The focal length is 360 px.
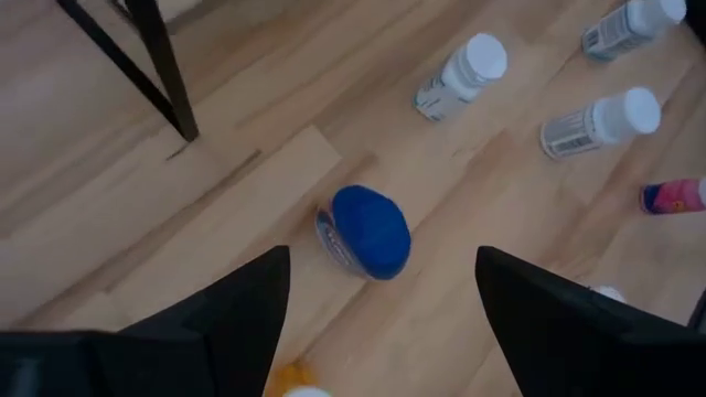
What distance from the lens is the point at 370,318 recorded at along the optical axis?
1.019ft

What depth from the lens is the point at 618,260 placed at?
16.19 inches

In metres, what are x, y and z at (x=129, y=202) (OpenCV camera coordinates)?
(-0.168, 0.000, 0.264)

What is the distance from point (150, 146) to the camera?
0.27 m

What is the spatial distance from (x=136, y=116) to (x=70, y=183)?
67 mm

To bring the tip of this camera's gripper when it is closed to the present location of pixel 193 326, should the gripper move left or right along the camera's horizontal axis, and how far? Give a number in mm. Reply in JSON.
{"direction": "left", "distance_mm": 37}

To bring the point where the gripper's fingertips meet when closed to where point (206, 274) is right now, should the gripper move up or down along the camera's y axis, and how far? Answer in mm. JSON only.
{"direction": "down", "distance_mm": 36}

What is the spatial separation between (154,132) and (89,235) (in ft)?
0.29

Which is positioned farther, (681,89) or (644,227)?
(681,89)

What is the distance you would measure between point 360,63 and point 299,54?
5.8cm

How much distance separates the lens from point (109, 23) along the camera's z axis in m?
0.27

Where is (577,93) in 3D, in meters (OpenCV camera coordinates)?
(0.266, -0.131, 0.424)

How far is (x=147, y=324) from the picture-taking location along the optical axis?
60 millimetres

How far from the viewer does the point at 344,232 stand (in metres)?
0.23

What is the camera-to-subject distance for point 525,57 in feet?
1.33

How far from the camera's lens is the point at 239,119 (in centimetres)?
29.7

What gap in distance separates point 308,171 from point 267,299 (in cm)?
23.1

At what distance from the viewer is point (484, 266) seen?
0.10 m

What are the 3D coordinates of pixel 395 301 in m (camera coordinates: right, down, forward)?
(0.036, 0.089, 0.320)

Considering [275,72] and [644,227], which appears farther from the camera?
[644,227]

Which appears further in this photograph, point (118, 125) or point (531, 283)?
point (118, 125)

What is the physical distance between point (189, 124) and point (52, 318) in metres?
0.16

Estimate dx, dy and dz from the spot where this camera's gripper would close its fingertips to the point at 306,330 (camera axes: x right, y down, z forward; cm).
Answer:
(-5.1, 8.6, 18.3)

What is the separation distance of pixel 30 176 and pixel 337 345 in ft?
0.84

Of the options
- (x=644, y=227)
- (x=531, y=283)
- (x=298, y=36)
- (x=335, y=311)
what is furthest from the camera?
(x=644, y=227)

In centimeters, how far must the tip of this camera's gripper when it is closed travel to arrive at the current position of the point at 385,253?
11.7

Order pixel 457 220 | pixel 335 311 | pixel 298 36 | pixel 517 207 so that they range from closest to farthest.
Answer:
pixel 335 311 < pixel 298 36 < pixel 457 220 < pixel 517 207
